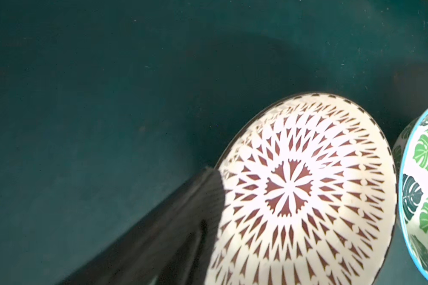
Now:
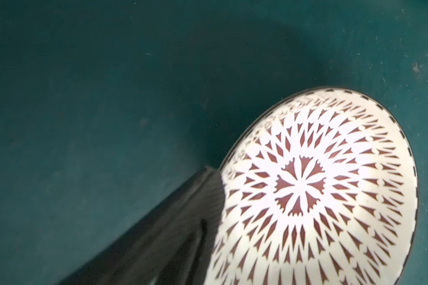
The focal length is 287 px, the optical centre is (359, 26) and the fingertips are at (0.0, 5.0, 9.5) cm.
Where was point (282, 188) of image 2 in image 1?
[272, 190]
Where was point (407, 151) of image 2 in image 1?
[386, 150]
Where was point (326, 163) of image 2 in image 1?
[313, 166]
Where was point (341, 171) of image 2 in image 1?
[327, 174]
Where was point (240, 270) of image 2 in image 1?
[233, 264]
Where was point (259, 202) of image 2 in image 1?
[251, 203]
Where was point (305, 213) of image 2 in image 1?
[293, 214]
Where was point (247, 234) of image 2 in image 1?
[239, 232]
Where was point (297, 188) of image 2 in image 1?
[286, 190]
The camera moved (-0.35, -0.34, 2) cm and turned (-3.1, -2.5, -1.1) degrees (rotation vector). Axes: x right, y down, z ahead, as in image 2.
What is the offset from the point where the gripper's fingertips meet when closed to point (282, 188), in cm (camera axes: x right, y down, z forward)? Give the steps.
In image 1: (272, 190)
Lens distortion: small
Corrected for the turn = (272, 190) rotated by (3.1, 2.5, 1.1) degrees = (285, 167)
Disparity in y = 167 − 188 = -21 px
Pixels from centre = 167 − 26 = 141 px
Depth = (focal length × move down − pixels from centre × move ahead) ÷ disparity = (287 × (-0.34) − 141 × 2) ÷ (-21) = (-97.58 − 282) ÷ (-21) = -379.58 ÷ (-21) = 18.1 cm
Right of the camera ≈ -4.9 cm
Down from the camera ≈ 9.6 cm
Offset = (right, down, depth) − fingertips = (-4.9, 9.6, 18.1) − (0.0, 5.0, 9.5) = (-4.9, 4.6, 8.6) cm
Between the fingers? no
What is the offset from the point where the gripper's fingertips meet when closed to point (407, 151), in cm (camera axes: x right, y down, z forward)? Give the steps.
In image 1: (386, 150)
Lens distortion: small
Corrected for the turn = (386, 150) rotated by (3.1, 2.5, 1.1) degrees = (396, 133)
Disparity in y = 133 − 151 = -18 px
Pixels from centre = 133 − 26 = 107 px
Depth = (focal length × move down − pixels from centre × move ahead) ÷ disparity = (287 × (-0.34) − 107 × 2) ÷ (-18) = (-97.58 − 214) ÷ (-18) = -311.58 ÷ (-18) = 17.3 cm
Right of the camera ≈ 2.9 cm
Down from the camera ≈ 7.0 cm
Offset = (right, down, depth) − fingertips = (2.9, 7.0, 17.3) − (0.0, 5.0, 9.5) = (2.9, 2.0, 7.8) cm
Between the fingers? no
